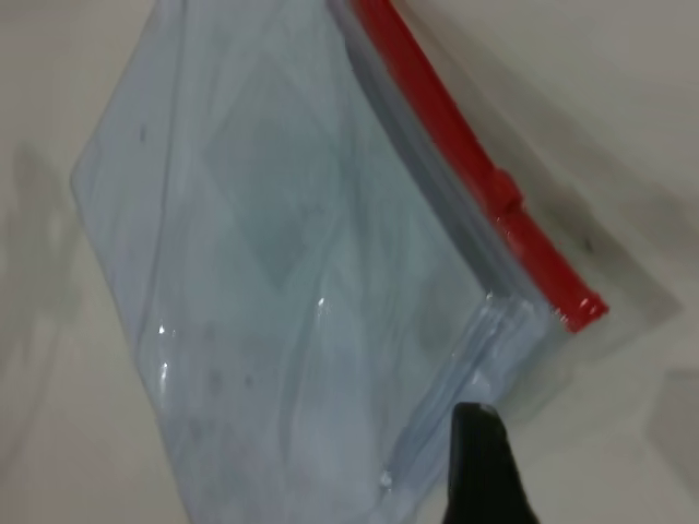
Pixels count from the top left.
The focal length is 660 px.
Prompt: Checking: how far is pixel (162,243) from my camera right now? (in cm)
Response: I'd estimate 35.5 cm.

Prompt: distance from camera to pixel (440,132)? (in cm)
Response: 20.4 cm, roughly.

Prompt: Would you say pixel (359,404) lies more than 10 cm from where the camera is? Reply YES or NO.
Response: YES.

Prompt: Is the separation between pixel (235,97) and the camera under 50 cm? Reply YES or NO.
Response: YES.

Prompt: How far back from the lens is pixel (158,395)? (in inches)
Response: It's 13.9 in away.

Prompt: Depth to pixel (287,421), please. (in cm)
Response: Around 28.1 cm.

